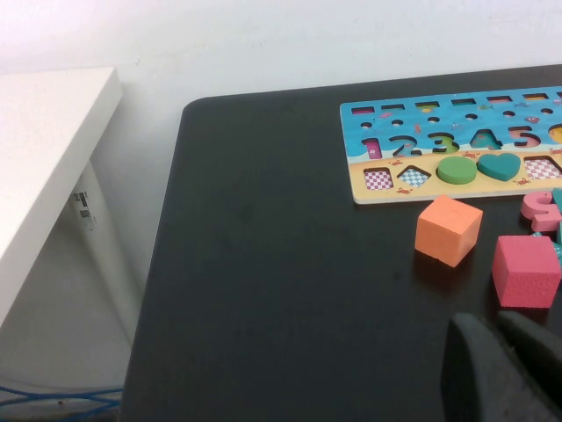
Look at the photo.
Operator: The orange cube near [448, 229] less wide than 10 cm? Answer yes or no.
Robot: Yes
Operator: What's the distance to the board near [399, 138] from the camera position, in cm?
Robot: Looks like 55.6 cm.
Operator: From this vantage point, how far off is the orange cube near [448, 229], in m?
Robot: 0.394 m from the camera.
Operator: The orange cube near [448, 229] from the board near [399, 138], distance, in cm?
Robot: I'd say 18.5 cm.
